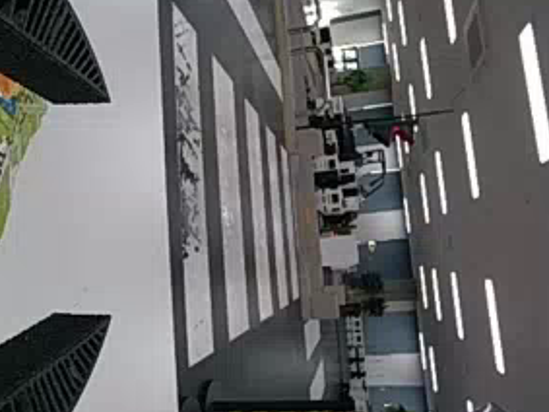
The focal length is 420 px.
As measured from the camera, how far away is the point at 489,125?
5.250 meters

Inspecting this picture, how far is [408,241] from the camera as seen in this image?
43.921 ft

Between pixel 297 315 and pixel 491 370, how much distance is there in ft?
9.666

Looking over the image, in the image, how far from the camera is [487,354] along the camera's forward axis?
20.562 ft

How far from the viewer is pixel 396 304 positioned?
1332.4 cm

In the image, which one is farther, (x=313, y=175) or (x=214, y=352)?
(x=313, y=175)

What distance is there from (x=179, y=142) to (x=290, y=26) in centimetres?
553.6

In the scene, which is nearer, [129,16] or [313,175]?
[129,16]

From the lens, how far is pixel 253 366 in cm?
363.5

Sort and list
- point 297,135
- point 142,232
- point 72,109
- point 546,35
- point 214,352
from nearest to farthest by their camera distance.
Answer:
1. point 72,109
2. point 142,232
3. point 214,352
4. point 546,35
5. point 297,135

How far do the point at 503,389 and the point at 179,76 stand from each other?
5784 millimetres

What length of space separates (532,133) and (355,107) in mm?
8547

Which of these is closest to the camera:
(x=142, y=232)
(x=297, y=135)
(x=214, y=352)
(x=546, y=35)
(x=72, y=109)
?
(x=72, y=109)

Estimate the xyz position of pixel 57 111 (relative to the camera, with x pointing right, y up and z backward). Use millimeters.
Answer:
(-218, 94, -412)

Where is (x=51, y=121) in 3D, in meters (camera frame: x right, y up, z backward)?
(-0.218, 0.083, -0.402)

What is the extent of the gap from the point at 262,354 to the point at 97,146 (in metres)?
3.785

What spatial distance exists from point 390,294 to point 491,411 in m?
12.350

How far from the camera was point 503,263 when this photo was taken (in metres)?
5.253

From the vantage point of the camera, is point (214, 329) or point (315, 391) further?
point (315, 391)

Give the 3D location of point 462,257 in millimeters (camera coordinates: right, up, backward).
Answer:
(3222, -884, -7343)

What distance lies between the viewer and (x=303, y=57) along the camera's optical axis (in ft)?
26.392

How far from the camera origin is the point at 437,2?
7.090 meters

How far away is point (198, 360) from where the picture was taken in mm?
2512
